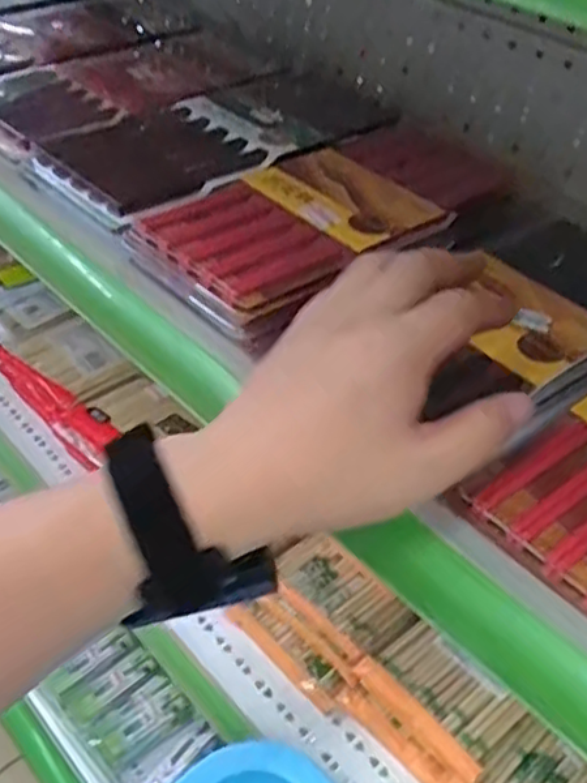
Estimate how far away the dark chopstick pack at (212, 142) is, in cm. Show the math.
Endpoints: (59, 191), (369, 98)
Physical span ≈ 22.3 cm
Apparent span = √((369 - 59)² + (191 - 98)²) = 324 px
Focal length ≈ 820 px
Depth = focal length · physical span / apparent span = 820 · 22.3 / 324 = 56.4 cm
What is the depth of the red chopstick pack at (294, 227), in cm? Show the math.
Endpoints: (169, 291), (486, 159)
Physical span ≈ 21.2 cm
Apparent span = √((486 - 169)² + (291 - 159)²) = 343 px
Depth = focal length · physical span / apparent span = 820 · 21.2 / 343 = 50.7 cm
